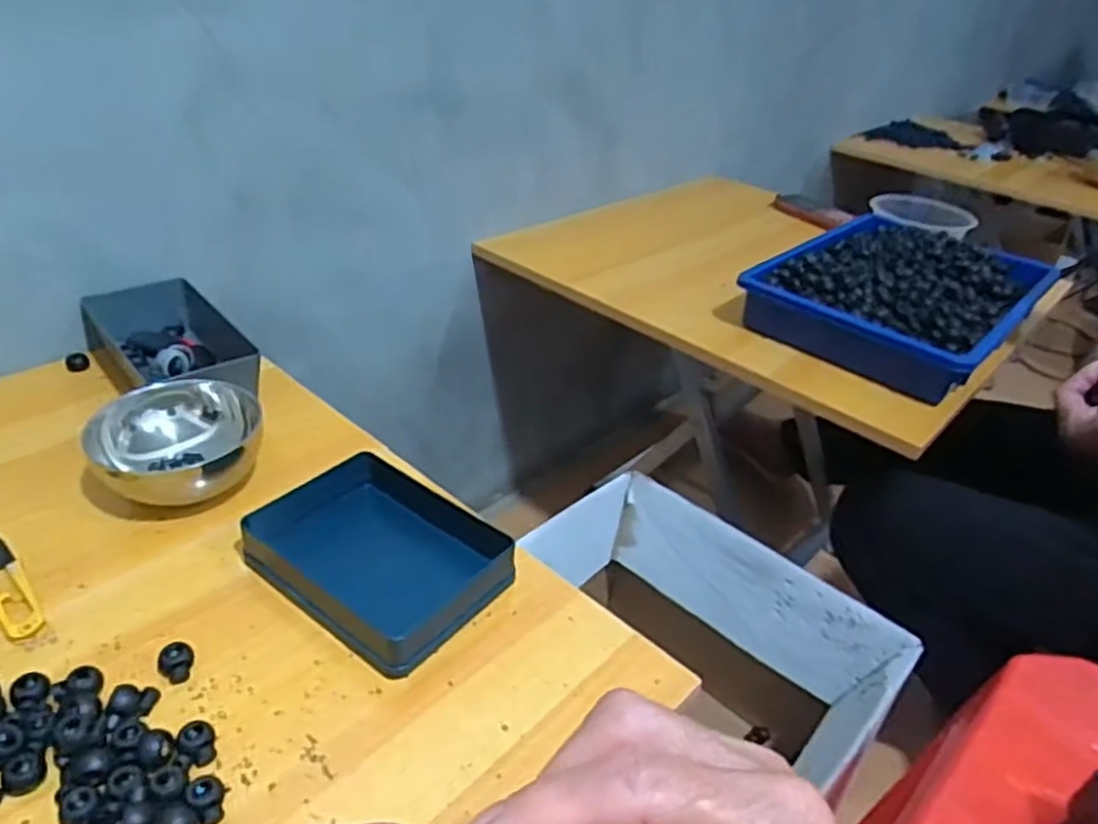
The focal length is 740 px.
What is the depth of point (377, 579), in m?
0.460
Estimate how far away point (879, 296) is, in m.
0.816
